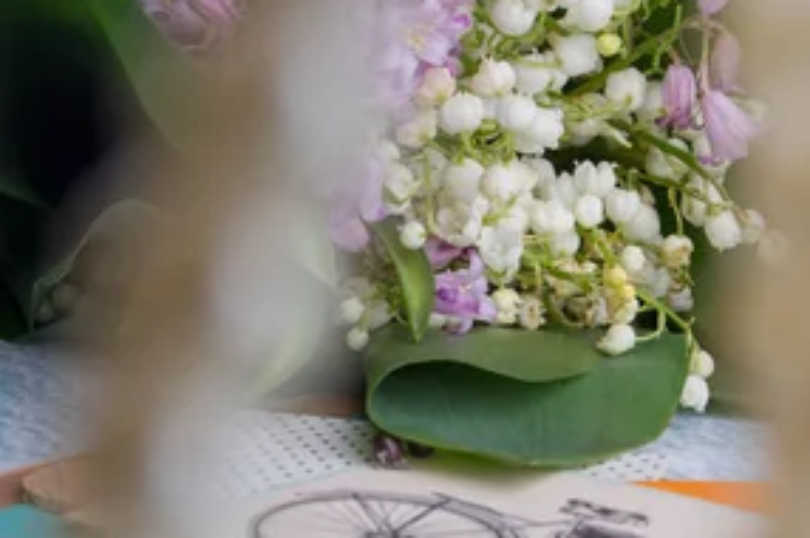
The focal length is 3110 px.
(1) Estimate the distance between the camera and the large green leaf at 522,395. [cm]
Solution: ~55.4 cm
